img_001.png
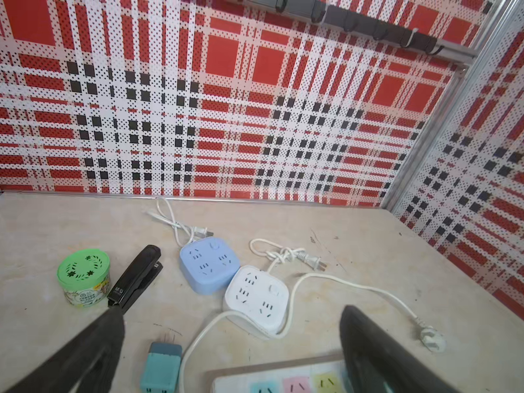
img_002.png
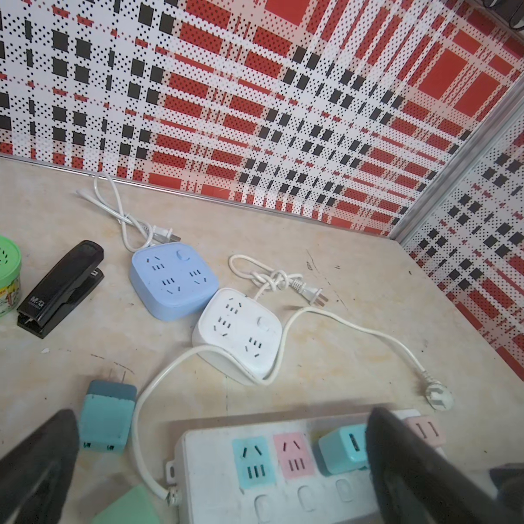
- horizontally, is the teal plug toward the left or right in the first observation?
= left
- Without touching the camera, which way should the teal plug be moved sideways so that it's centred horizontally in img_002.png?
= left
